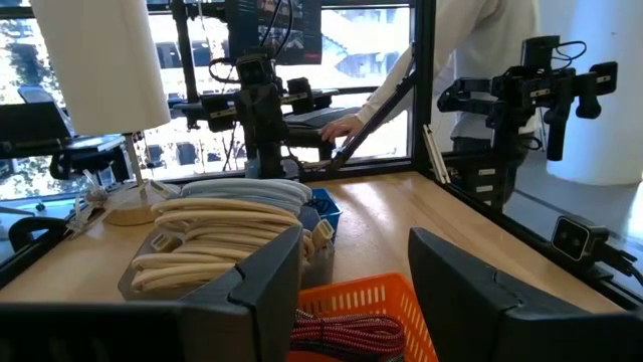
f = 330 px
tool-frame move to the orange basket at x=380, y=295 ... Right by 43 millimetres, down by 152 millimetres, forward by 161 millimetres
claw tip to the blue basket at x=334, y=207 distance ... 369 millimetres
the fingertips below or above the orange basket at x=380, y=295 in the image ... Above
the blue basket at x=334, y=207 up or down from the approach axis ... Down
